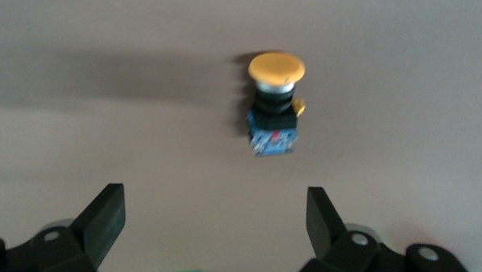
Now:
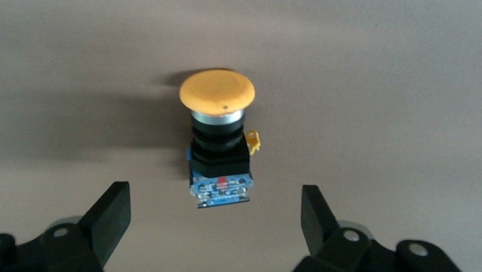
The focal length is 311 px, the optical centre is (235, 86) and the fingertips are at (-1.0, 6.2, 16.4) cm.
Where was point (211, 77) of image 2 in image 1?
[272, 58]
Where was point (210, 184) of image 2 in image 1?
[266, 137]
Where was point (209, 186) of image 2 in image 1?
[265, 139]
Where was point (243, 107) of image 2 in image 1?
[296, 80]
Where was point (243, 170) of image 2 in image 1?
[291, 127]
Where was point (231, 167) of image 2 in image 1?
[283, 125]
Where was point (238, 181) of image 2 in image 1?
[287, 136]
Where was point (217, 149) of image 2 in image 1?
[273, 111]
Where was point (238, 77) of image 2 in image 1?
[292, 58]
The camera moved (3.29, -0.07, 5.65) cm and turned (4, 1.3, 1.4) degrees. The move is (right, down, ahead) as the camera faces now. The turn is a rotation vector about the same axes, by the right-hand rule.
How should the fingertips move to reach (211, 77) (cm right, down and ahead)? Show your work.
Same point in image 1: (272, 58)
Lens distortion: small
Corrected for the turn = (272, 58) rotated by (-4, -1.3, -1.4) degrees = (264, 79)
Disparity in x = 264 - 211 = 53 px
Pixels from centre = 264 - 235 = 29 px
Depth = (focal length * move right - pixels from centre * move ahead) / disparity = (311 * 3.29 - 29 * 5.65) / 53 = (1023.19 - 163.85) / 53 = 859.34 / 53 = 16.2 cm
Right of the camera = (x - centre x) * depth / focal length = (211 - 235) * 16.2 / 311 = -1.3 cm
Down from the camera = (y - centre y) * depth / focal length = (77 - 86) * 16.2 / 311 = -0.5 cm
From the fingertips = (right, down, depth) - fingertips = (-1.3, -0.5, 16.2) - (-1.0, 6.2, 16.4) = (-0.3, -6.7, -0.2) cm
Between the fingers? no
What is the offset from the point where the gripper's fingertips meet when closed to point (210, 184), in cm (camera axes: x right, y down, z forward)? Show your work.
Same point in image 1: (266, 137)
Lens distortion: small
Corrected for the turn = (266, 137) rotated by (-4, -1.3, -1.4) degrees = (261, 159)
Disparity in x = 261 - 210 = 51 px
Pixels from centre = 261 - 235 = 26 px
Depth = (focal length * move right - pixels from centre * move ahead) / disparity = (311 * 3.29 - 26 * 5.65) / 51 = (1023.19 - 146.9) / 51 = 876.29 / 51 = 17.2 cm
Right of the camera = (x - centre x) * depth / focal length = (210 - 235) * 17.2 / 311 = -1.4 cm
Down from the camera = (y - centre y) * depth / focal length = (184 - 86) * 17.2 / 311 = 5.4 cm
From the fingertips = (right, down, depth) - fingertips = (-1.4, 5.4, 17.2) - (-1.0, 6.2, 16.4) = (-0.4, -0.8, 0.8) cm
Between the fingers? maybe
